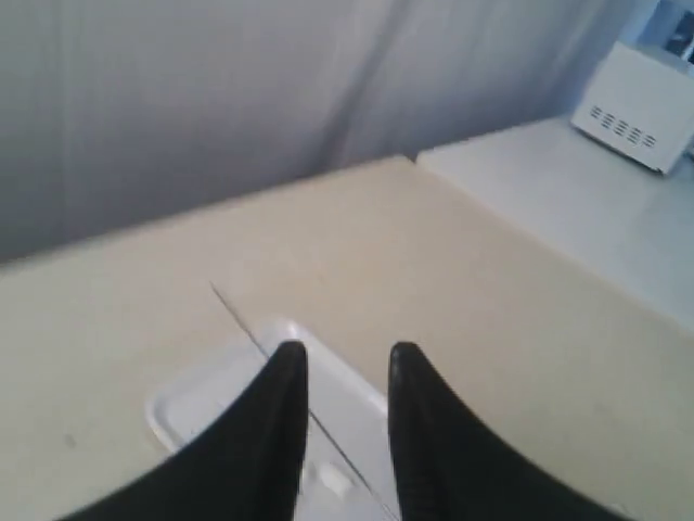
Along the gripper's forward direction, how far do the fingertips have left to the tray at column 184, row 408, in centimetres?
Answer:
29.2 cm.
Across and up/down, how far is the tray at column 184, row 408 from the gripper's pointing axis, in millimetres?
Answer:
Left by 144 mm, down by 238 mm.
